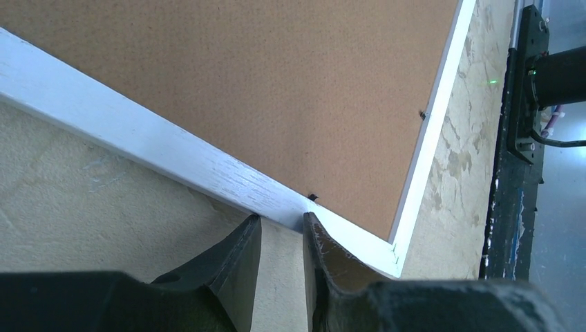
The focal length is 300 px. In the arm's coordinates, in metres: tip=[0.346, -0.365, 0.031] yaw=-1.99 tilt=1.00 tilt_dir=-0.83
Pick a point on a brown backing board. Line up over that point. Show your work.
Brown backing board: at (294, 79)
Going straight down, the gripper lands at: (266, 215)
Offset right in the picture ≈ 0.015 m
Offset up in the picture ≈ 0.078 m
Picture right, in the arm's axes = (cos(yaw), sin(yaw)) = (cos(-1.99), sin(-1.99)) = (-0.407, -0.913)
Picture up, in the arm's axes = (-sin(yaw), cos(yaw)) = (0.913, -0.407)
Move = offset right × picture right + offset up × picture up = 0.015 × (-0.407, -0.913) + 0.078 × (0.913, -0.407) = (0.065, -0.045) m
Target = tip + move = (0.346, -0.365) + (0.065, -0.045) = (0.411, -0.410) m
Length of the move = √(0.065² + (-0.045)²) = 0.079 m
Lined up before moving (within 0.02 m)? 0.079 ≥ 0.02, so no
